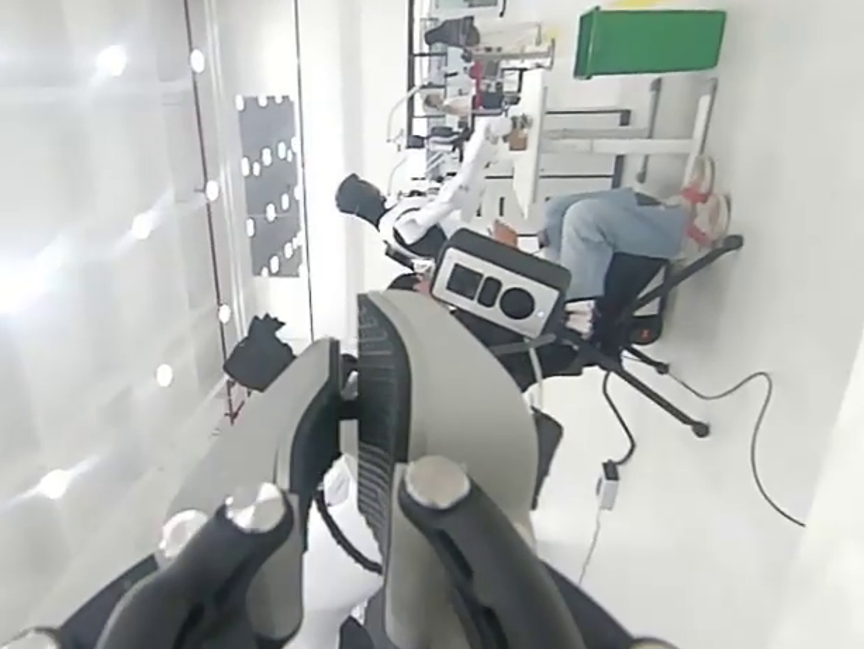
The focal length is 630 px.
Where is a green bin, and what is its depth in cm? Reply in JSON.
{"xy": [618, 42], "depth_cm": 223.3}
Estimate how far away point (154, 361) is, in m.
6.646
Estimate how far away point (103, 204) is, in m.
6.007
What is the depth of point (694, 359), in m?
2.363
